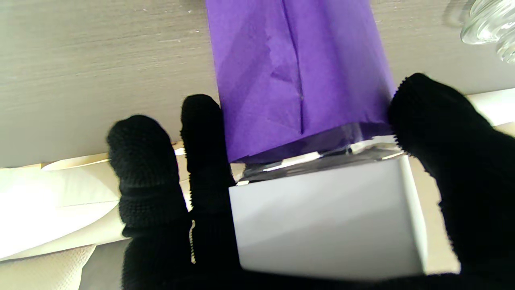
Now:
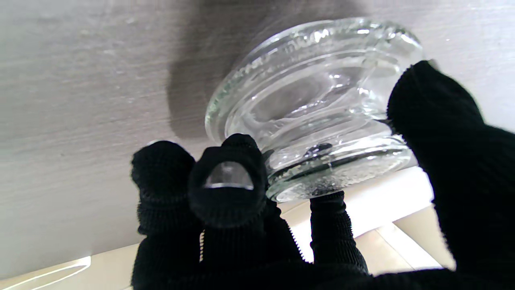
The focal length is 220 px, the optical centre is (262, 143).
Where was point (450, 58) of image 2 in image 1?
out of view
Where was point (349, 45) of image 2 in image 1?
out of view
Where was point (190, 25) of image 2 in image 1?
out of view
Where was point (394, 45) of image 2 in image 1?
out of view
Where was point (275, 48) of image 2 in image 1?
out of view
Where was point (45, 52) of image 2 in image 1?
out of view
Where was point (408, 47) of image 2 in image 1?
out of view
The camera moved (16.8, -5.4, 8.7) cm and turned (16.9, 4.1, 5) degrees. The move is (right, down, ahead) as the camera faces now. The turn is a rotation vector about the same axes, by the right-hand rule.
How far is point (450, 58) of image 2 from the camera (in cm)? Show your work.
In image 1: out of view, so can't triangulate
Estimated depth ≈ 12.4 cm
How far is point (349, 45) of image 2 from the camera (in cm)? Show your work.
In image 1: out of view, so can't triangulate
Estimated depth ≈ 7.5 cm
